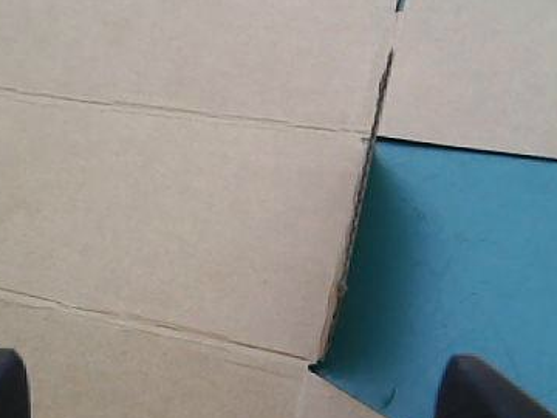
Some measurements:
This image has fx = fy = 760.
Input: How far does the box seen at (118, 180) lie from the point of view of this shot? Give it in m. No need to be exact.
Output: 0.34m
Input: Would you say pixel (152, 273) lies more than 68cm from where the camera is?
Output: no
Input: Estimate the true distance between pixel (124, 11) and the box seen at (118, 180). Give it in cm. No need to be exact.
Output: 9cm
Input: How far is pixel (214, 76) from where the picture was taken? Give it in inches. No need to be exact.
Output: 14in
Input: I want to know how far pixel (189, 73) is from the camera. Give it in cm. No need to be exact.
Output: 35cm
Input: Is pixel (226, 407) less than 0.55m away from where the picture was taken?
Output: yes
